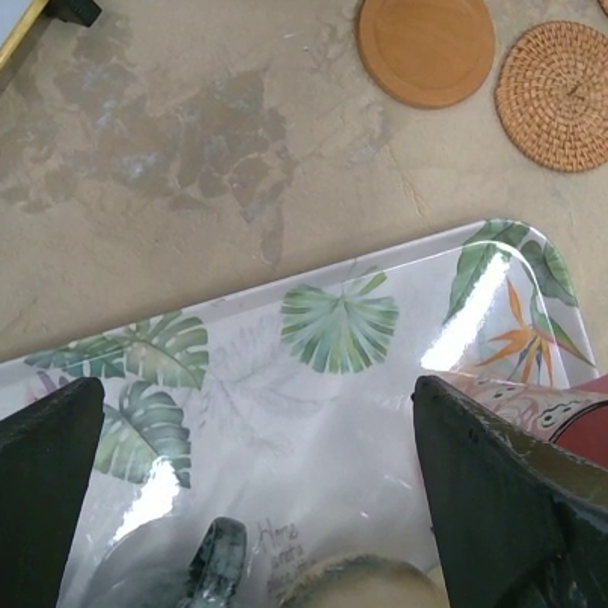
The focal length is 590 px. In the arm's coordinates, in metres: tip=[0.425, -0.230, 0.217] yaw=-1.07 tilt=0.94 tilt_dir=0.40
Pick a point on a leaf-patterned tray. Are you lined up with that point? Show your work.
Leaf-patterned tray: pixel (243, 393)
Going straight down, the gripper lands at: (229, 369)
Gap right in the image ≈ 0.008 m
Gap up in the image ≈ -0.012 m
Image right, in the arm's axes = (cos(yaw), sin(yaw)) = (cos(-1.07), sin(-1.07)) = (0.480, -0.877)
Image up, in the arm's axes = (-sin(yaw), cos(yaw)) = (0.877, 0.480)
Move = gap right × image right + gap up × image up = 0.008 × (0.480, -0.877) + (-0.012) × (0.877, 0.480) = (-0.007, -0.013) m
New position = tip + move = (0.425, -0.230) + (-0.007, -0.013) = (0.418, -0.243) m
Length of the move = √((-0.007)² + (-0.013)²) = 0.015 m
Lined up (within 0.02 m)? 0.015 < 0.02, so yes
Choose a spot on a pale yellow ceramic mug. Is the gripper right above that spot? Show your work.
Pale yellow ceramic mug: pixel (364, 601)
Going straight down, the gripper lands at: (229, 369)
Gap right in the image ≈ 0.058 m
Gap up in the image ≈ -0.102 m
Image right, in the arm's axes = (cos(yaw), sin(yaw)) = (cos(-1.07), sin(-1.07)) = (0.480, -0.877)
Image up, in the arm's axes = (-sin(yaw), cos(yaw)) = (0.877, 0.480)
Move = gap right × image right + gap up × image up = 0.058 × (0.480, -0.877) + (-0.102) × (0.877, 0.480) = (-0.062, -0.100) m
New position = tip + move = (0.425, -0.230) + (-0.062, -0.100) = (0.363, -0.330) m
Length of the move = √((-0.062)² + (-0.100)²) = 0.118 m
Lined up (within 0.02 m)? 0.118 ≥ 0.02, so no
